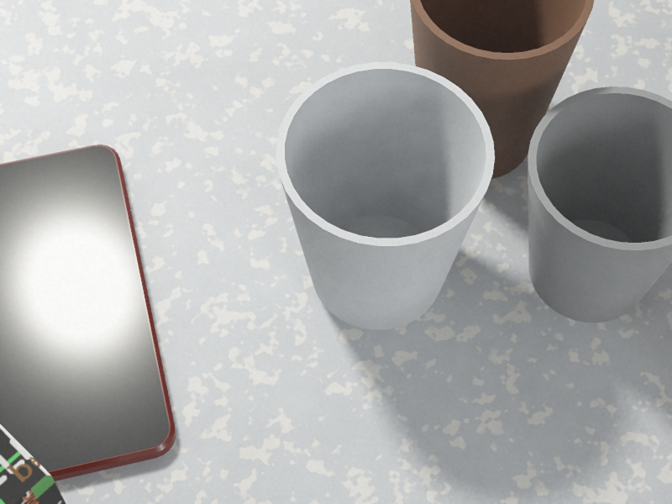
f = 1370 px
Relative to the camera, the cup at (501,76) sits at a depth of 502mm.
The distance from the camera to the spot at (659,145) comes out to 520mm.
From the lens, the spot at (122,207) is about 565mm away.
